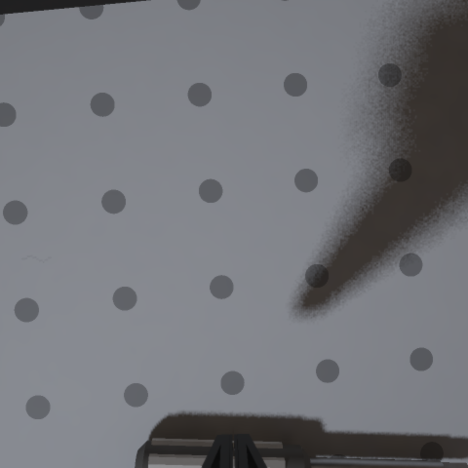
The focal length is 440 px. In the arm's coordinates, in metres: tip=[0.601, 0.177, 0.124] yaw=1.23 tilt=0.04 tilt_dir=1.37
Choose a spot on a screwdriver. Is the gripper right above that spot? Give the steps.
Screwdriver: at (269, 451)
Where the gripper would land: (227, 384)
Offset right in the image ≈ 0.014 m
Offset up in the image ≈ -0.021 m
Image right, in the arm's axes = (cos(yaw), sin(yaw)) = (cos(1.23), sin(1.23)) = (0.334, 0.942)
Image up, in the arm's axes = (-sin(yaw), cos(yaw)) = (-0.942, 0.334)
Move = offset right × image right + offset up × image up = 0.014 × (0.334, 0.942) + (-0.021) × (-0.942, 0.334) = (0.024, 0.006) m
Goal = tip + move = (0.601, 0.177) + (0.024, 0.006) = (0.625, 0.183) m
Length of the move = √(0.024² + 0.006²) = 0.025 m
Lined up (within 0.02 m)? 0.025 ≥ 0.02, so no
